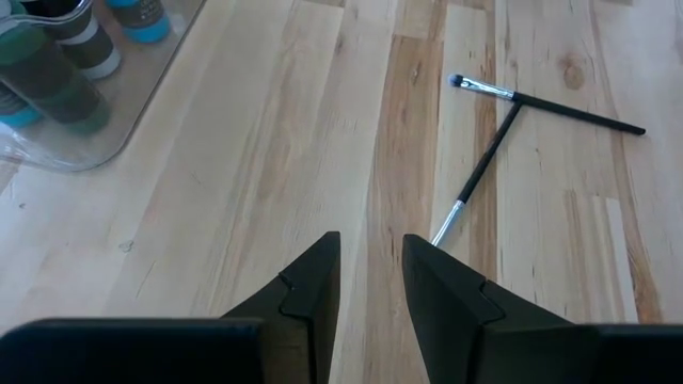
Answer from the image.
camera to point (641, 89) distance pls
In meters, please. I'd say 0.283 meters.
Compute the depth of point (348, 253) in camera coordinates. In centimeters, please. Close to 21.2 centimeters.
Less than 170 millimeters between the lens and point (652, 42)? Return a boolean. false
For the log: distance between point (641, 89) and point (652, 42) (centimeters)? It comes to 6.1 centimeters.
